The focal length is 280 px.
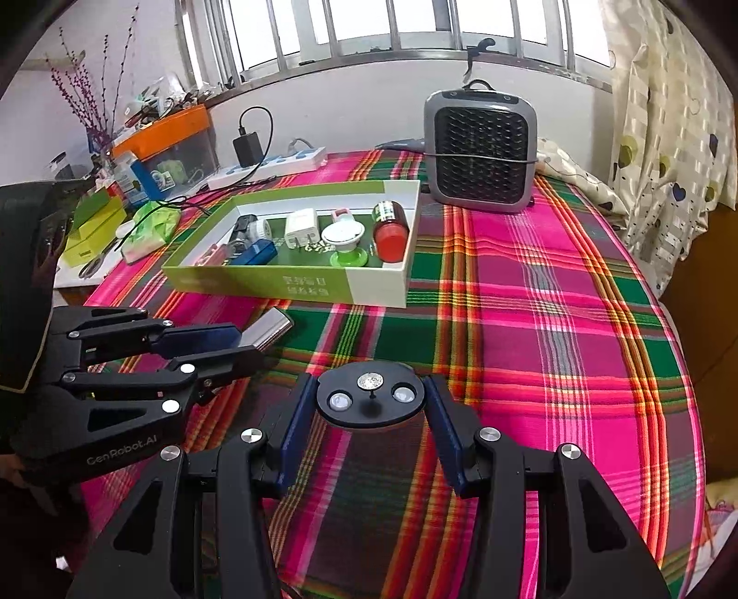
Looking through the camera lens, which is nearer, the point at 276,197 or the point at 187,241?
the point at 187,241

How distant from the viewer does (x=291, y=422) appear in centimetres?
8.4

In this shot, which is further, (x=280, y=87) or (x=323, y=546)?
(x=280, y=87)

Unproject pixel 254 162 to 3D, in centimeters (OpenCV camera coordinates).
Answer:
(-21.9, -28.7, 47.1)

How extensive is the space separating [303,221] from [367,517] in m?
0.247

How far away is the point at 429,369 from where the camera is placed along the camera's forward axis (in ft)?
0.524

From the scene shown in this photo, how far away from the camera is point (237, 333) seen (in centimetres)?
16.5

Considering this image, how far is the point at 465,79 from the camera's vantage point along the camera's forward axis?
43.5 cm

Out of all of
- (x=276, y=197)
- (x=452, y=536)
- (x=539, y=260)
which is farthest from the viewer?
(x=276, y=197)

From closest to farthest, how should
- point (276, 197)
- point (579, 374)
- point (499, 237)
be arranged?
point (579, 374)
point (499, 237)
point (276, 197)

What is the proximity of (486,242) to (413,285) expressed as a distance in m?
0.088

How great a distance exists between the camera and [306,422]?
0.311 feet

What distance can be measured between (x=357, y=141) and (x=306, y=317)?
1.862 ft

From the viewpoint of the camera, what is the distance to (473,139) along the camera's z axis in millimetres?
222

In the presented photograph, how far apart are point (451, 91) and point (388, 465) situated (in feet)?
1.009

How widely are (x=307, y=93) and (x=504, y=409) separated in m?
0.718

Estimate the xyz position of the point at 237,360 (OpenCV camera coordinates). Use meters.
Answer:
(-0.069, 0.027, 0.138)

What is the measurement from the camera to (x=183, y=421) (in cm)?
8.8

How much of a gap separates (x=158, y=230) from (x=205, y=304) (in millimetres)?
226

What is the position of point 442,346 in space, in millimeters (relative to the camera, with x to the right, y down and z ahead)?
(46, 23, 170)

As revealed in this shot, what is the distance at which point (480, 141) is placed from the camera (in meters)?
0.221

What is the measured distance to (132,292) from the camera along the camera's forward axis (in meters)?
0.280

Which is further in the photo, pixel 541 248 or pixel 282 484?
pixel 541 248
